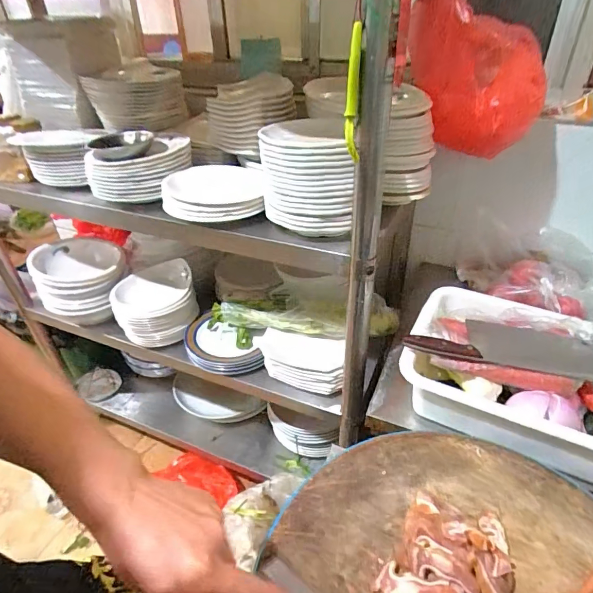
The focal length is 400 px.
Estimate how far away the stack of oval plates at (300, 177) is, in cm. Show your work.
Edges: (306, 118), (306, 236)
Actual span ≈ 21.1 cm
Apparent span = 236 − 118 = 118 px
Distance from the camera = focal length × actual span ÷ apparent span = 400 × 21.1 ÷ 118 = 71.5 cm
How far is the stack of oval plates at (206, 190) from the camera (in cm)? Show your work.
Edges: (161, 193), (263, 193)
Actual span ≈ 20.5 cm
Apparent span = 263 − 161 = 102 px
Distance from the camera = focal length × actual span ÷ apparent span = 400 × 20.5 ÷ 102 = 80.4 cm
